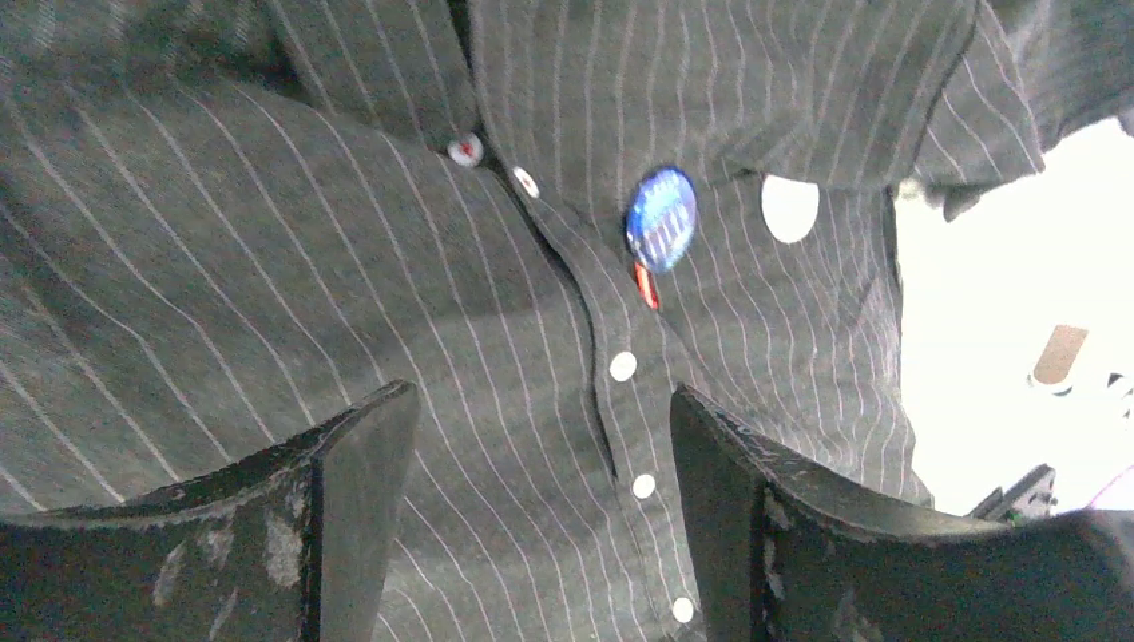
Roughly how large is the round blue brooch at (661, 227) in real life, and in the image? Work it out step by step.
Real span: about 4.4 cm
Opposite edges: (661, 167), (661, 273)
Span in the image = 273 - 167 = 106 px
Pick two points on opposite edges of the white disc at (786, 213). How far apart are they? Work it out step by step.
Real span: about 3.0 cm
Opposite edges: (781, 243), (793, 181)
Span in the image = sqrt((793 - 781)^2 + (243 - 181)^2) = 63 px
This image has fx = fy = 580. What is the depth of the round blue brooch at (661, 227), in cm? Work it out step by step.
Depth = focal length * real span / span in the image = 580 * 4.4 / 106 = 24.1 cm
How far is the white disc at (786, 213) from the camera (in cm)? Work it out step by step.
Depth = focal length * real span / span in the image = 580 * 3.0 / 63 = 27.6 cm
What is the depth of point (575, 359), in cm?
23.3
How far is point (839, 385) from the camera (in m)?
0.32
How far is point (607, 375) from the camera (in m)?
0.24
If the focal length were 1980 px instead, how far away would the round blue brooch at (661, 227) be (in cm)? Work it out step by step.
Depth = focal length * real span / span in the image = 1980 * 4.4 / 106 = 82.2 cm
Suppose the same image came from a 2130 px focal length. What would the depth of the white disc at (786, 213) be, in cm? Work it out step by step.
Depth = focal length * real span / span in the image = 2130 * 3.0 / 63 = 101.4 cm
